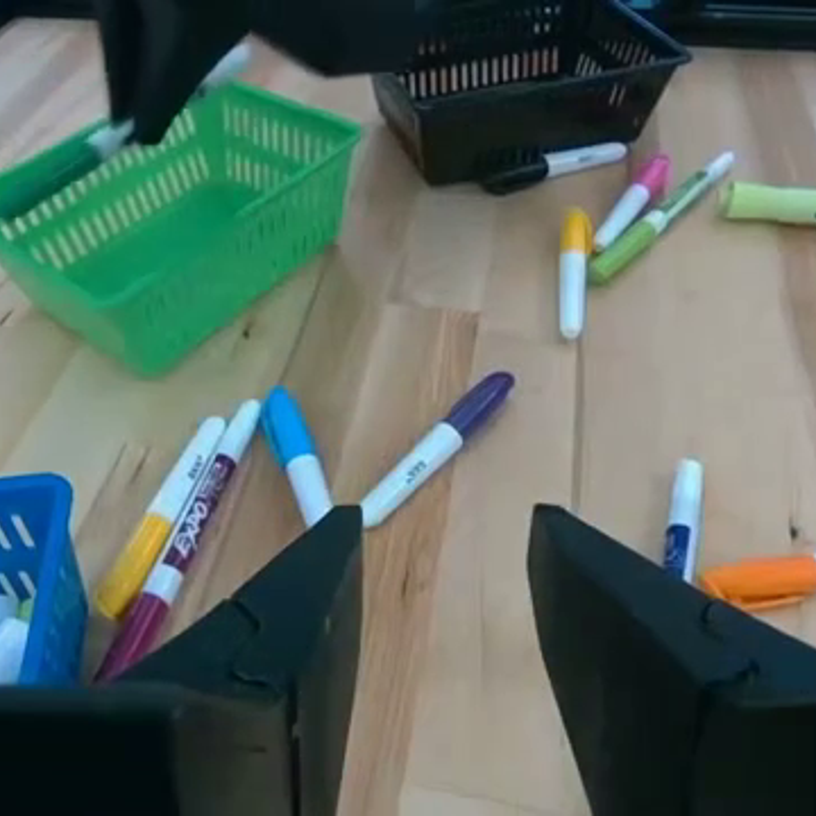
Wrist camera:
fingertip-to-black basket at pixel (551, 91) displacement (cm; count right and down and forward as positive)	[7.4, -8.3, 30.8]
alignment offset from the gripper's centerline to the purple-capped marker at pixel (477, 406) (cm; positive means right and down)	[2.5, 3.9]
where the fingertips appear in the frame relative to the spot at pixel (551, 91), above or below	below
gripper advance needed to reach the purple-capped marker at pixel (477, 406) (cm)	17.3
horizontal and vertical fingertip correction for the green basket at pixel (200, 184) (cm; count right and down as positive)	[-11.1, -3.7]
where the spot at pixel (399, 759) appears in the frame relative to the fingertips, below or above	below
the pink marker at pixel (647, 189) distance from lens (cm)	37.2
